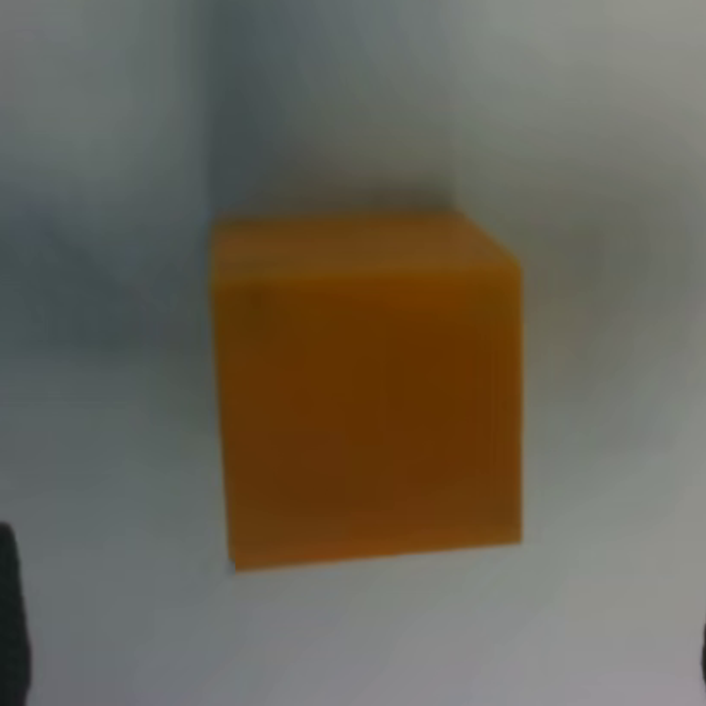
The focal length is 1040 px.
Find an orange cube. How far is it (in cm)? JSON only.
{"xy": [370, 328], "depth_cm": 13.7}
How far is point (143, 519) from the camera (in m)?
0.184
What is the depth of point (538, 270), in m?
0.179
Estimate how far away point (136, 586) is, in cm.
18.7
